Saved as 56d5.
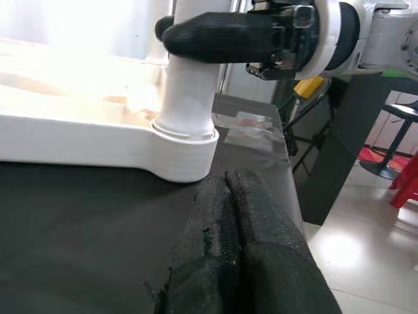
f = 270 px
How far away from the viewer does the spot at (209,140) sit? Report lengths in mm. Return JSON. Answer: {"result_mm": 233}
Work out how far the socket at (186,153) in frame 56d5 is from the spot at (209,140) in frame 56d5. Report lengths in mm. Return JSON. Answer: {"result_mm": 23}
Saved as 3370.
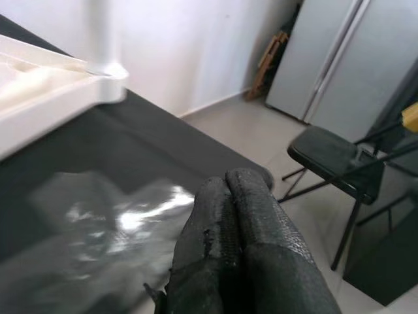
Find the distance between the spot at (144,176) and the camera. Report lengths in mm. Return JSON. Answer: {"result_mm": 267}
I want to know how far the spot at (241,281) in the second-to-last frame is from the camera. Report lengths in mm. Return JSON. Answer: {"result_mm": 61}
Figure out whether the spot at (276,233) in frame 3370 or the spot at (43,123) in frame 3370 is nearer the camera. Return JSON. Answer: {"result": "spot at (276,233) in frame 3370"}
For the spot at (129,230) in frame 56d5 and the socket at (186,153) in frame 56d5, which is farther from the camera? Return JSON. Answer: {"result": "socket at (186,153) in frame 56d5"}
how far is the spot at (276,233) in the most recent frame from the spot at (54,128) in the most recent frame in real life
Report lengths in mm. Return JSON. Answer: {"result_mm": 310}
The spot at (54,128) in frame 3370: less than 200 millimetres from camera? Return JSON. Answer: {"result": false}
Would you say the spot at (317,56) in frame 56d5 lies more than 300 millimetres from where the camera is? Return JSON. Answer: {"result": false}
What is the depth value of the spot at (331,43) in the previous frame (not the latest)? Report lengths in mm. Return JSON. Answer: {"result_mm": 183}
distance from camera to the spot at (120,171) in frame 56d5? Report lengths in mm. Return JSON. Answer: {"result_mm": 235}
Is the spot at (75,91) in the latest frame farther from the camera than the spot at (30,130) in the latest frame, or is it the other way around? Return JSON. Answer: {"result": "spot at (75,91) in the latest frame"}
